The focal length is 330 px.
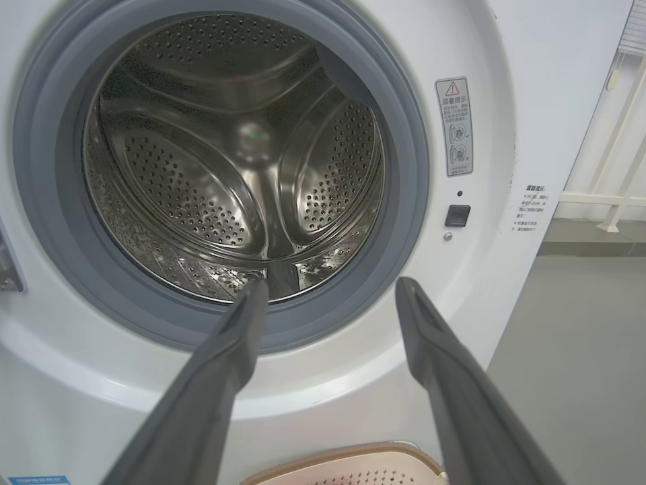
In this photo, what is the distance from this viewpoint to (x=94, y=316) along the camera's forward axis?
298mm

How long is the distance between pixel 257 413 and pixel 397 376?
0.536 feet

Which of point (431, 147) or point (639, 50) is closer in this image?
point (431, 147)

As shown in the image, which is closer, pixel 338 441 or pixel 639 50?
pixel 338 441

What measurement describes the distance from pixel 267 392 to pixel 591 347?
3.214ft

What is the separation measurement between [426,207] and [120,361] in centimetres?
32.9

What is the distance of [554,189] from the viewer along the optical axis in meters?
0.268

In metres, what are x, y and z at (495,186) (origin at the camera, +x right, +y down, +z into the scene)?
(0.147, -0.048, 0.277)

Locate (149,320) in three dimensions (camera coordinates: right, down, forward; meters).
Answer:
(-0.165, 0.074, 0.310)

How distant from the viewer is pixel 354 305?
0.334m

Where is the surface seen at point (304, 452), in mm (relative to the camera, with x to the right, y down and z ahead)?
(-24, 274, 414)

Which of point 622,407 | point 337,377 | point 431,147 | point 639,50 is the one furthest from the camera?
point 639,50

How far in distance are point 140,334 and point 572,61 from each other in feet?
1.381

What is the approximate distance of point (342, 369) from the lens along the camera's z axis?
0.368 m

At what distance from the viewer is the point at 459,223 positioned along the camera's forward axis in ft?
0.966

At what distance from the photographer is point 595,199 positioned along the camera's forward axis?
4.168ft

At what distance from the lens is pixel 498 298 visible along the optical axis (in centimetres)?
32.1

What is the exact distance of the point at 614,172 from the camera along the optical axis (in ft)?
4.148

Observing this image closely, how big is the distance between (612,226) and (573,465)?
117.2 centimetres

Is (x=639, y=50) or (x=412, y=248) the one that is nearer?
(x=412, y=248)

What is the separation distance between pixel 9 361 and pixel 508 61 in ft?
1.546

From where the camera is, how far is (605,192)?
51.19 inches

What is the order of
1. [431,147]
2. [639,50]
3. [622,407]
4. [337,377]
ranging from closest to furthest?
[431,147] < [337,377] < [622,407] < [639,50]
